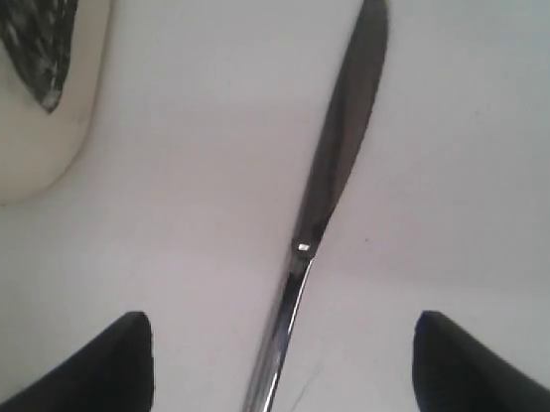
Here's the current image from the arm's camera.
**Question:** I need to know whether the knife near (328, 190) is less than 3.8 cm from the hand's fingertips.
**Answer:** No.

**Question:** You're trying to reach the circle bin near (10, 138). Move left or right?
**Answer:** Left.

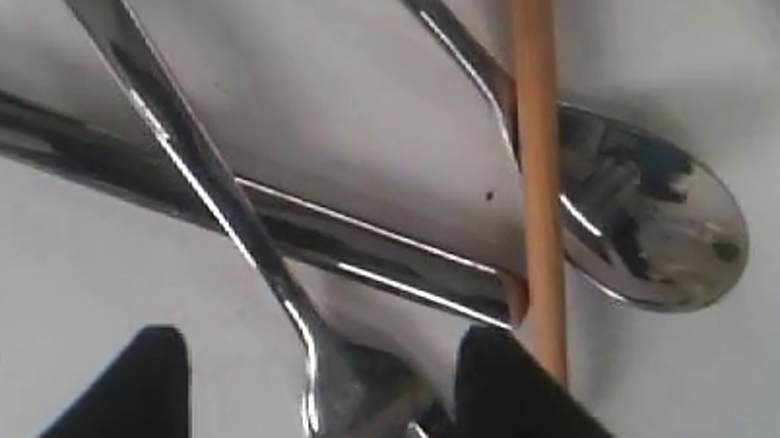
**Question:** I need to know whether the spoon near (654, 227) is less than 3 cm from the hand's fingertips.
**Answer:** No.

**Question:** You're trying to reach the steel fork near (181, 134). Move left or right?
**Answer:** Left.

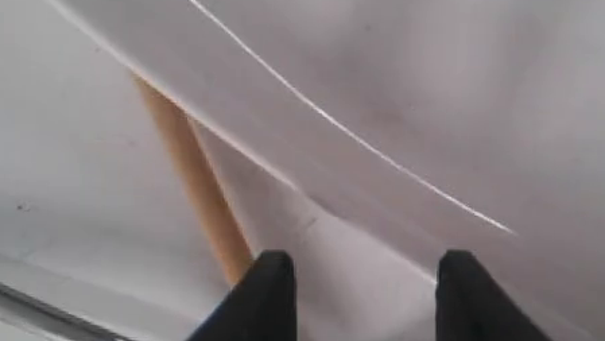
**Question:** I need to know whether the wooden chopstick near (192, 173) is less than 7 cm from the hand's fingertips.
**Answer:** Yes.

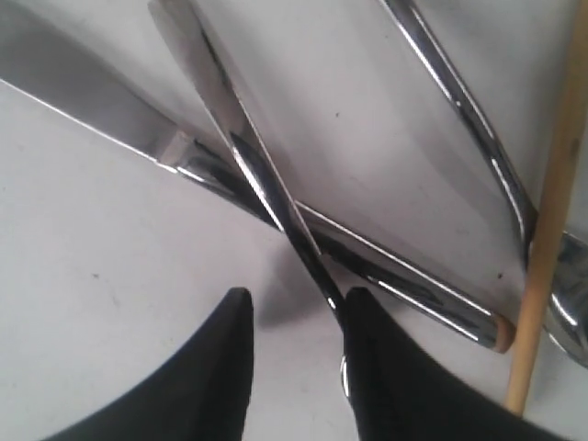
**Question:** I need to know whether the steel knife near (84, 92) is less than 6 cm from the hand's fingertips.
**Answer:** No.

